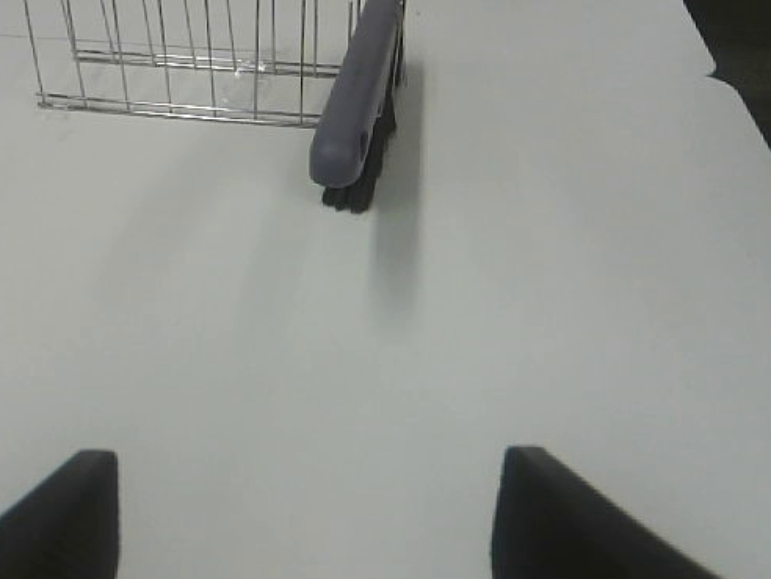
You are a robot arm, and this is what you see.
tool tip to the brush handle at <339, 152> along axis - 0.29 meters
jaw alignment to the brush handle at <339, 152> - 0.02 meters to the right and 0.00 meters up
